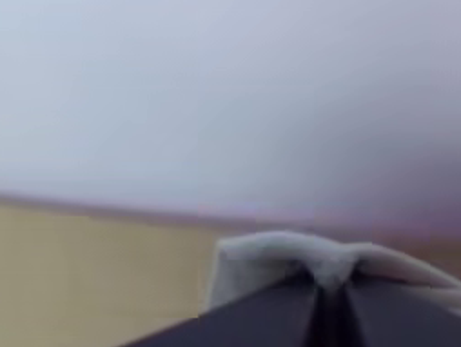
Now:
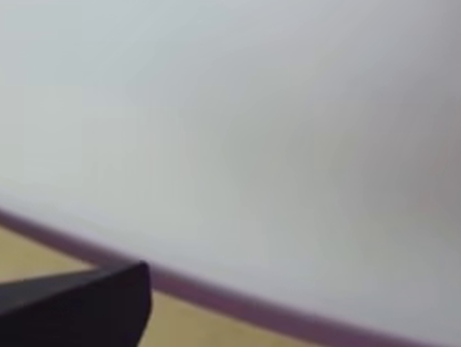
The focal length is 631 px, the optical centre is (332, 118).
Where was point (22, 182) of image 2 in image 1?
out of view
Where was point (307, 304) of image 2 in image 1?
[73, 190]
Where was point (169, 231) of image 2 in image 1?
out of view
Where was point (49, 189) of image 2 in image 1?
out of view
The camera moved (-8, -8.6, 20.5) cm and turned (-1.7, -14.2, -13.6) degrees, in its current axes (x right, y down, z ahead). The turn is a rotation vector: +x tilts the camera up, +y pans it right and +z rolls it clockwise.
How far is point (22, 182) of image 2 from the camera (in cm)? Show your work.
Same point in image 1: out of view, so can't triangulate
Estimated depth ~ 27.0 cm
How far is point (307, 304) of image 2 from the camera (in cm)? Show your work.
Same point in image 1: (73, 190)
Lens distortion: too large to triangulate
Estimated depth ~ 30.7 cm
